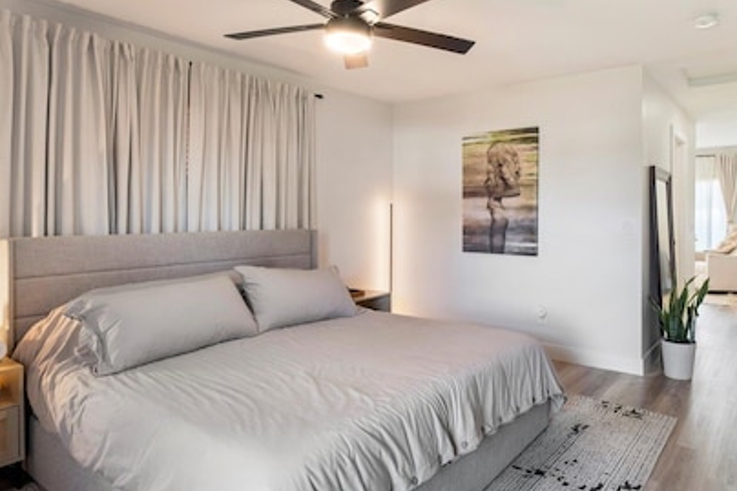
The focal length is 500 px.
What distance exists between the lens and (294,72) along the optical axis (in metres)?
4.25

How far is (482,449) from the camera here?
92.1 inches

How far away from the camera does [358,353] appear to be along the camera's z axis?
2.55 m

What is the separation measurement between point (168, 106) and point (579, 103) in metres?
3.19

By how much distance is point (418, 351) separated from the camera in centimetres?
254

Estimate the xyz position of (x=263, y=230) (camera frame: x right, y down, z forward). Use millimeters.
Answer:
(-780, -127, 3927)

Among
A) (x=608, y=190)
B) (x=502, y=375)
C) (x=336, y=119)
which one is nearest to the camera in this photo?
(x=502, y=375)

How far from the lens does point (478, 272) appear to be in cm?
483

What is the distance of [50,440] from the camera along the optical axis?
2.51 m

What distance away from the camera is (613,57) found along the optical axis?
3.54 metres

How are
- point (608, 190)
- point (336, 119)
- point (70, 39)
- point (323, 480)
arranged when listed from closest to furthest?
point (323, 480), point (70, 39), point (608, 190), point (336, 119)

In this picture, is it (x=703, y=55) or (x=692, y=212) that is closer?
(x=703, y=55)

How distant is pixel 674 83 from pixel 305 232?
353 centimetres

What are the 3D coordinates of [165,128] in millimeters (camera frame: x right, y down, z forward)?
(-1338, -793, 3450)

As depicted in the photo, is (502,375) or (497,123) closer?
(502,375)

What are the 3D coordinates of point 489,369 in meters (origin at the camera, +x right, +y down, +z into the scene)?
(0.59, 0.58, 2.39)

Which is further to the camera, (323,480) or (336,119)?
(336,119)

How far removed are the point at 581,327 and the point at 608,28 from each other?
7.99 ft

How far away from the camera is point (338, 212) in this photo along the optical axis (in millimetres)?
4822

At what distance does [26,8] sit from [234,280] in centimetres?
191

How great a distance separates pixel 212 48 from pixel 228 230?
52.8 inches

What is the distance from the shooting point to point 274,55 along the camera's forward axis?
3791mm

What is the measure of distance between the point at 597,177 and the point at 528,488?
2.61 meters
